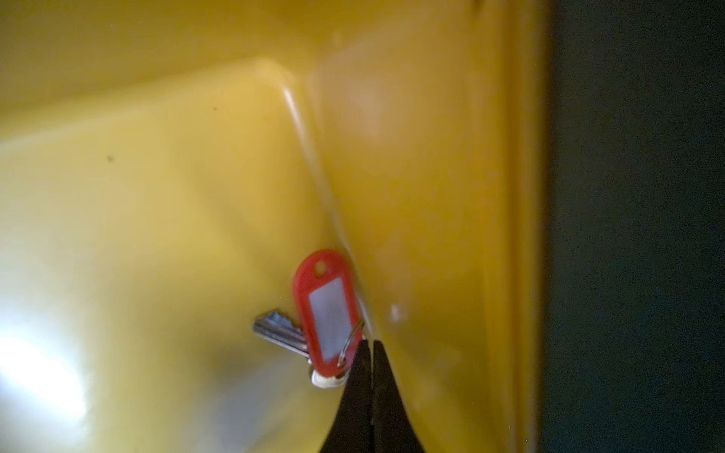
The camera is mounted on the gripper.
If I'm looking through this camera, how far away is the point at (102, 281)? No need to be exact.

Roughly 3 inches.

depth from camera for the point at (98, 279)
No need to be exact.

Roughly 3 inches.

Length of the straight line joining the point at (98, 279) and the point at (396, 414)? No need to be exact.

The distance is about 4 inches.

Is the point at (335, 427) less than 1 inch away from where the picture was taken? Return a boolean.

false

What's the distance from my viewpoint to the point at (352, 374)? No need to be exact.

About 3 inches from the camera.

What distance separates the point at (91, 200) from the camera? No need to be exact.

Roughly 3 inches.

